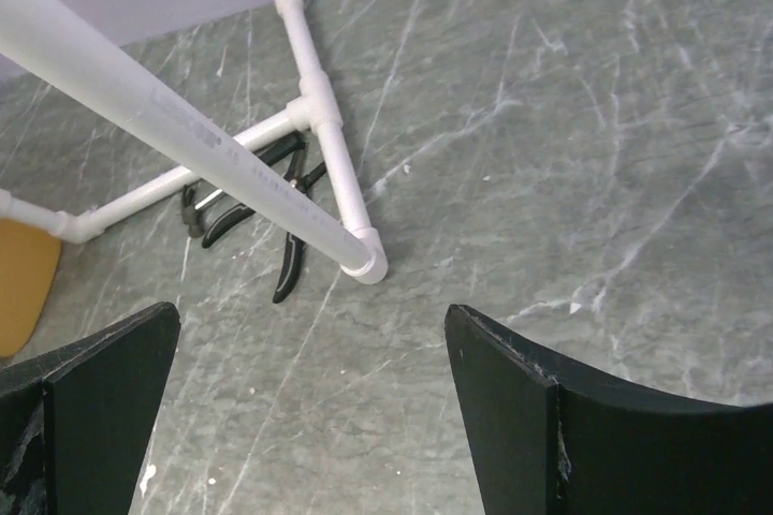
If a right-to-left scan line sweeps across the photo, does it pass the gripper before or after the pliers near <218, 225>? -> before
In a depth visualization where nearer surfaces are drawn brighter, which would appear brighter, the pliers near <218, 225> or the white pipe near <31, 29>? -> the white pipe
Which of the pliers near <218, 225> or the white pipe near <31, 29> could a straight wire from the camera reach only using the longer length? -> the pliers
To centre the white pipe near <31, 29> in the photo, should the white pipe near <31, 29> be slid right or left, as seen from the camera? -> right
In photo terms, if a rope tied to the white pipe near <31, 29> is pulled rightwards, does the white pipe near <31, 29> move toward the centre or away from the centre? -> toward the centre
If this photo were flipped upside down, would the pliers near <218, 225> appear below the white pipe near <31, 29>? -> no
